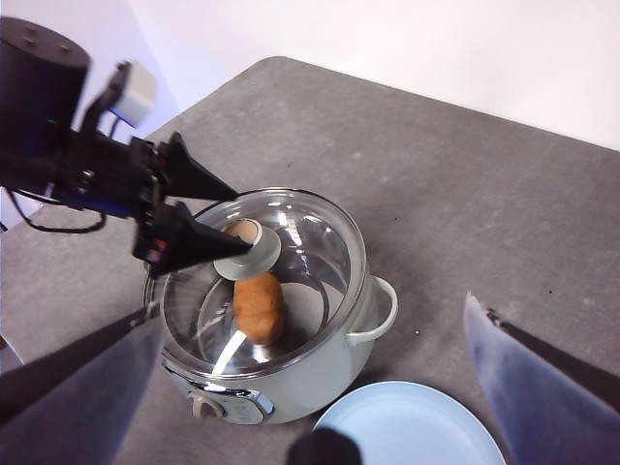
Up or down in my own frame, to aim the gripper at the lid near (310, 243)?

down

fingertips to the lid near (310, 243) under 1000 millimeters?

yes

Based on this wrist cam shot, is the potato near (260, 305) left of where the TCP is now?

yes

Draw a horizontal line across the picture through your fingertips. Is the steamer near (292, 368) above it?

no

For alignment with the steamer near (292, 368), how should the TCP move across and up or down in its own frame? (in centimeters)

left by 2.3 centimeters / down by 18.9 centimeters

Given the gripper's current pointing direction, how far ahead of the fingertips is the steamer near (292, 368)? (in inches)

about 8.3 inches

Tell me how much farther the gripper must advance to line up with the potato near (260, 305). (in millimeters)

about 291 millimeters

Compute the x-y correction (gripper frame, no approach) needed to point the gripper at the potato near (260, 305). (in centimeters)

left by 6.1 centimeters / down by 17.1 centimeters

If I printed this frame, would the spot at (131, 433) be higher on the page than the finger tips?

no

